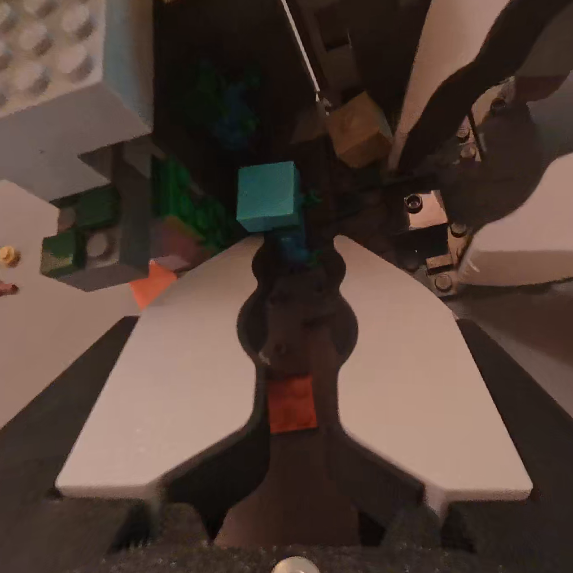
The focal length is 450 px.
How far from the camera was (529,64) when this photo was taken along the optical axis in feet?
0.39

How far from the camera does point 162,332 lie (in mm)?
91

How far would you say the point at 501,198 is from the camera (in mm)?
136

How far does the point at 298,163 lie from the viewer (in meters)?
0.16

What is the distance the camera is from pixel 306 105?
15.6cm

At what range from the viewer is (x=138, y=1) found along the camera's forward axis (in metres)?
0.08

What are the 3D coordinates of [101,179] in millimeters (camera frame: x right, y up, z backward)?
(-35, 21, -88)

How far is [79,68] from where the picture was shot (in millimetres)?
67

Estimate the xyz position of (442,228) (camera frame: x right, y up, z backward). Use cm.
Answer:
(4.8, 1.8, -13.4)

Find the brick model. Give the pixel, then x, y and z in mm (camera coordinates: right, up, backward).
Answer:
(14, 37), at (-44, 41, -75)

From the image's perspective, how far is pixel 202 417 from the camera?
0.07 m
